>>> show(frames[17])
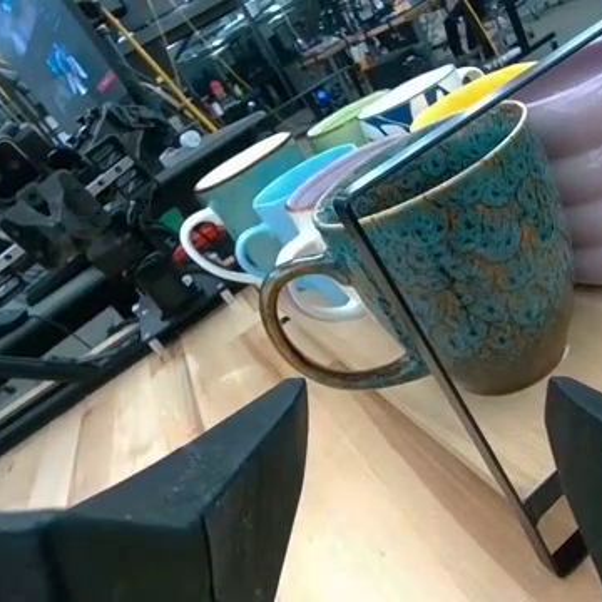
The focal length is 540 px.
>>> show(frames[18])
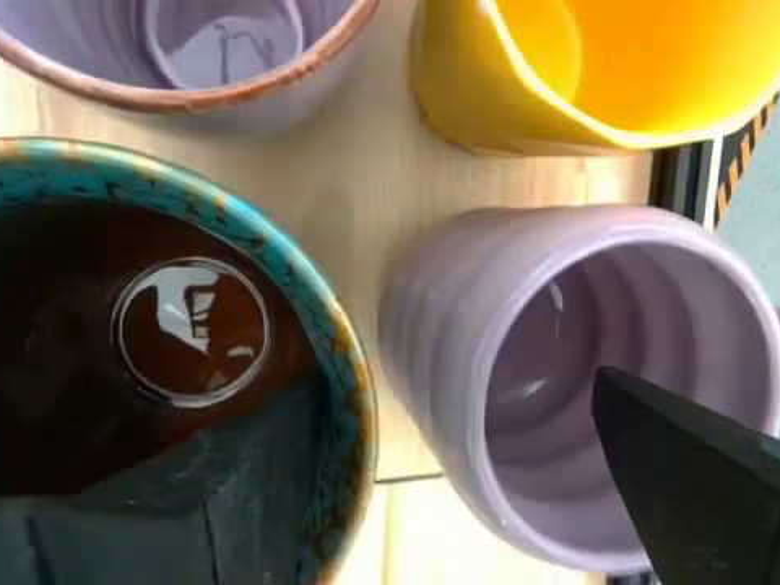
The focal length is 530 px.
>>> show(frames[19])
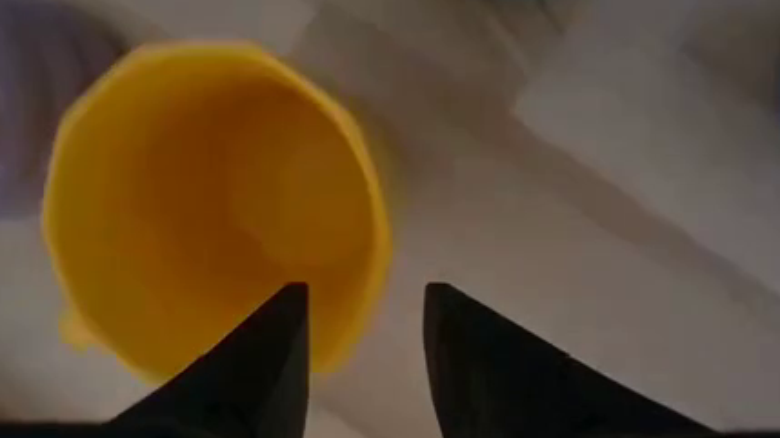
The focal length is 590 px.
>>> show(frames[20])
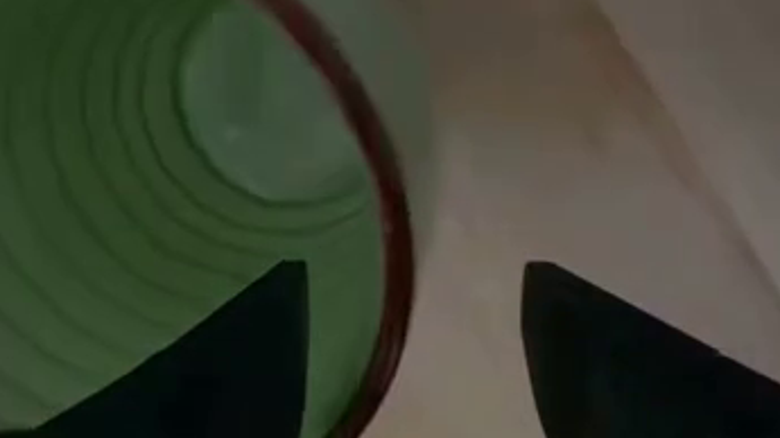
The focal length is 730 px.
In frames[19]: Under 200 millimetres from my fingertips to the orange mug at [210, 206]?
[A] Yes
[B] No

A

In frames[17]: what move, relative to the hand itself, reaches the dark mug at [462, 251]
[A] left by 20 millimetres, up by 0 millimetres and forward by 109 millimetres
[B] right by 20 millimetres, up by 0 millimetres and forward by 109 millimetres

B

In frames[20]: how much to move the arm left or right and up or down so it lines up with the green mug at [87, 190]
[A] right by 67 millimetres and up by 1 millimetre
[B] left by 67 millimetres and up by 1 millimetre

B

